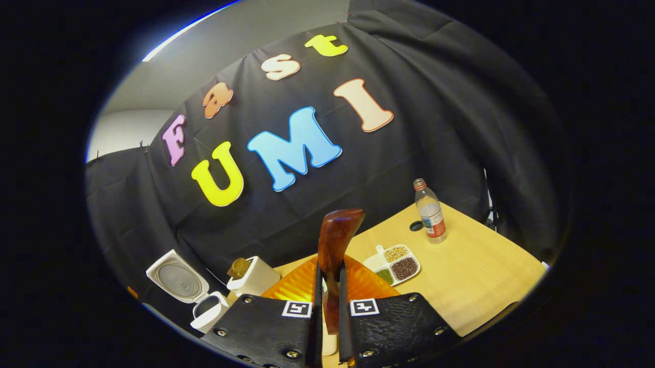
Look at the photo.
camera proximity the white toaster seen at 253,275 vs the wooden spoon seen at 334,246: the wooden spoon
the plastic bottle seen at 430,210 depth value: 13.4 inches
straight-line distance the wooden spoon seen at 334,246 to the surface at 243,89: 37.7 inches
